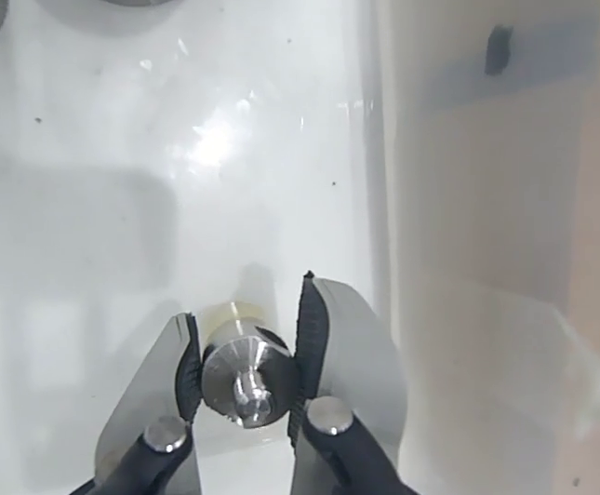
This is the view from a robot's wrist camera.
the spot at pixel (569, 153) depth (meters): 0.09
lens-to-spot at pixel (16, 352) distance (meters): 0.14
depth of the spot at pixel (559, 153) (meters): 0.09
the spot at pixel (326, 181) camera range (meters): 0.16
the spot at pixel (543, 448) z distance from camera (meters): 0.10
